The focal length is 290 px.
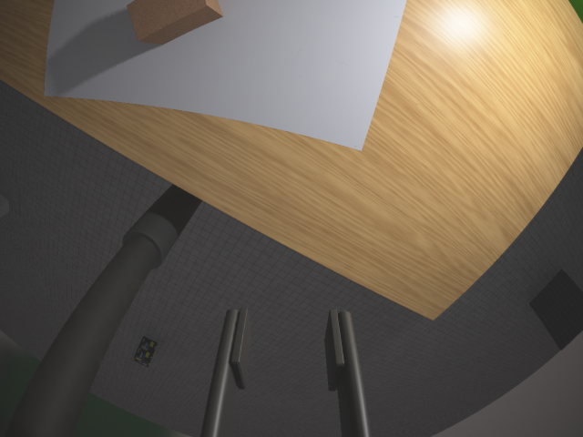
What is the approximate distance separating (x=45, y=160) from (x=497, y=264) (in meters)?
2.92

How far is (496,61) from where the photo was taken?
0.32 m

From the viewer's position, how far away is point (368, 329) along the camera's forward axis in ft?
5.89

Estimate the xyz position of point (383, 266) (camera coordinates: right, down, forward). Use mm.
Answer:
(169, 88, 507)

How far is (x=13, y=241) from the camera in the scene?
1.56 metres

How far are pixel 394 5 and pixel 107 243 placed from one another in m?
1.82

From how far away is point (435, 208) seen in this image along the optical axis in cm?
44.7

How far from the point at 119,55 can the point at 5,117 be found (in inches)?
70.14

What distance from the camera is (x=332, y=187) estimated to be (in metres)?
0.43

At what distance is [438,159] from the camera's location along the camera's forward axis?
1.332 feet

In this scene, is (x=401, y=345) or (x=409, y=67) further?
(x=401, y=345)

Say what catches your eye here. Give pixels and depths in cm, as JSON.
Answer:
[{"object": "box", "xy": [170, 17], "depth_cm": 25.4}]

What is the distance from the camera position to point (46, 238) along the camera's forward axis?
1517mm

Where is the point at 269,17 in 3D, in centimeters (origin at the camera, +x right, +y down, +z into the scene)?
(-3.0, -26.8, 31.7)

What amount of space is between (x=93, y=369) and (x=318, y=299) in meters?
1.49

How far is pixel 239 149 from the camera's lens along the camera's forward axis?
1.342ft

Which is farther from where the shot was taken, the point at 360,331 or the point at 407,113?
the point at 360,331
